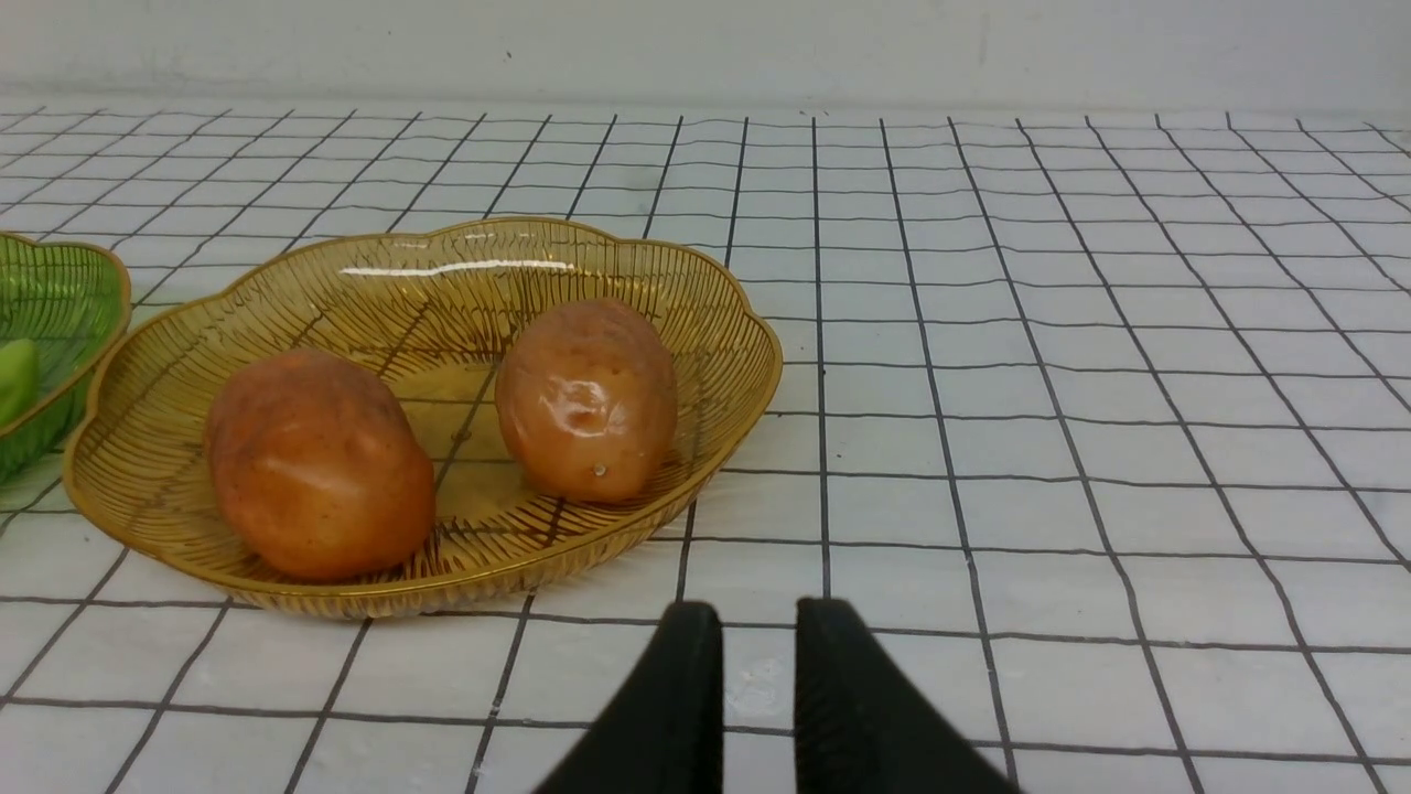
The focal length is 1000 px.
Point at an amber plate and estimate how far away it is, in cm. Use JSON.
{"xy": [409, 301], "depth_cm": 45.9}
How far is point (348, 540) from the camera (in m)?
0.305
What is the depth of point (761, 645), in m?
0.310
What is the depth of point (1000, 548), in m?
0.344
